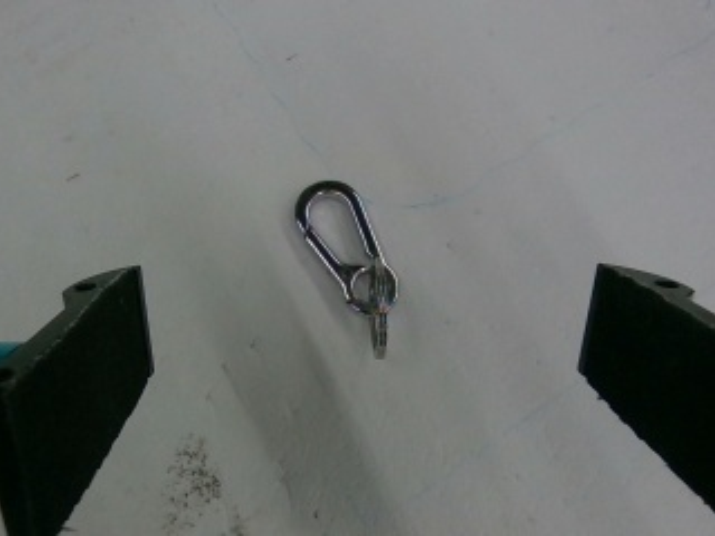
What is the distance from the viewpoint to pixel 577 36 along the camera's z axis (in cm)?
18.6

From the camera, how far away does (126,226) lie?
0.157 m

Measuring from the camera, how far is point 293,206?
16.4cm

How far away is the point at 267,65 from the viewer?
17.3 cm

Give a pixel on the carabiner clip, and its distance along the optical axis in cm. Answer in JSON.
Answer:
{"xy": [338, 242], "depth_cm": 16.3}

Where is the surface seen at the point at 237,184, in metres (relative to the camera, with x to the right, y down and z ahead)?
(-0.041, -0.029, 0.164)

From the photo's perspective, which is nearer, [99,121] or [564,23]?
[99,121]

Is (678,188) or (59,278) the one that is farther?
(678,188)

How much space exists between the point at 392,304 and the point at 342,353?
0.022 metres

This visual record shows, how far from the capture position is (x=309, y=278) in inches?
6.28

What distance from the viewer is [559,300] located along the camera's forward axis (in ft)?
0.545

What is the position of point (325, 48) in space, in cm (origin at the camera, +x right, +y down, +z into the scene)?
(-1.2, -8.0, 17.6)

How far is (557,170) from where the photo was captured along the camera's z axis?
175mm

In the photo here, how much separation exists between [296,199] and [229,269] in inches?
1.28

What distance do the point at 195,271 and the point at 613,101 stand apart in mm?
159

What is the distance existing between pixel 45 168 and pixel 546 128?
17.6cm

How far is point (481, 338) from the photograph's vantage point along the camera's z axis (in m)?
0.161
